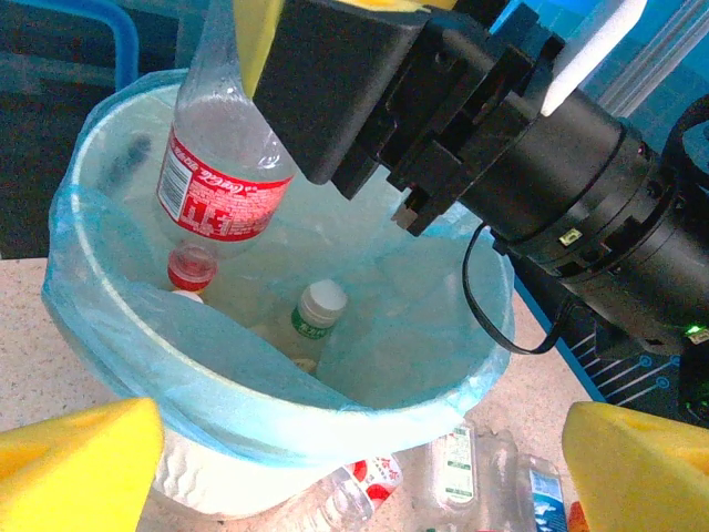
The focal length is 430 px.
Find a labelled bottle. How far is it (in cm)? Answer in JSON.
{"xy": [227, 171], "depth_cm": 19.1}
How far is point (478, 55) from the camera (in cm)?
10.8
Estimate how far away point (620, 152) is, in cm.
13.8
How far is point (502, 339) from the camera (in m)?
0.231
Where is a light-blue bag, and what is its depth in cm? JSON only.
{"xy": [233, 382], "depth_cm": 16.7}
